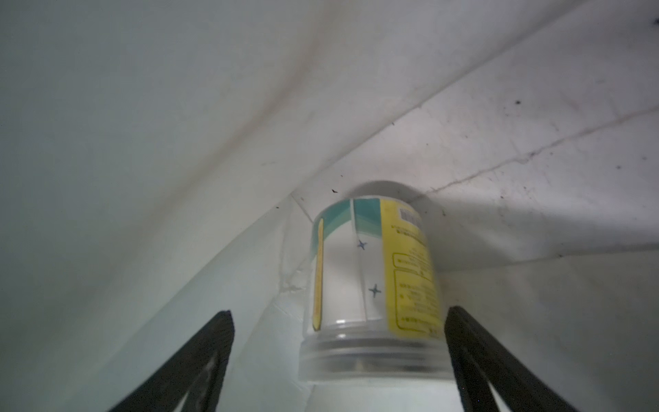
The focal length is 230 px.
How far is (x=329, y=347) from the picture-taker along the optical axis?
10.5 cm

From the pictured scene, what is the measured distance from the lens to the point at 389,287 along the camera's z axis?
11.1cm

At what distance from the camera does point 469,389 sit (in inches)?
3.24

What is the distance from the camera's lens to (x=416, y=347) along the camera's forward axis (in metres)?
0.098

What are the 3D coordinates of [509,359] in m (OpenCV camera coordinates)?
(0.053, 0.044, 0.068)

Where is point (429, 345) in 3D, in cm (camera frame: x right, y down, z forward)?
(4.4, 5.9, 10.0)

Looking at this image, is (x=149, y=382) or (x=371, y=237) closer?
(x=149, y=382)

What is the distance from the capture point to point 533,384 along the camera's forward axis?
6.0 centimetres

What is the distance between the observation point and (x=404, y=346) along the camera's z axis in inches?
3.83

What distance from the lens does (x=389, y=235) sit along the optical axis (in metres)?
0.124

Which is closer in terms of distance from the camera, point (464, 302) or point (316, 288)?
point (316, 288)

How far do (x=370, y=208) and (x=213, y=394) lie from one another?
0.333 ft

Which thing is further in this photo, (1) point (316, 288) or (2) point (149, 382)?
(1) point (316, 288)

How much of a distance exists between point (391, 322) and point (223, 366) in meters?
0.071

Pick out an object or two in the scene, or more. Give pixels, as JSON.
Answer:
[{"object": "clear seed jar", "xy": [373, 284]}]

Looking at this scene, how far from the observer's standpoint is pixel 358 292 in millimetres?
111

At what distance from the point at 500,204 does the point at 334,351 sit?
113 millimetres
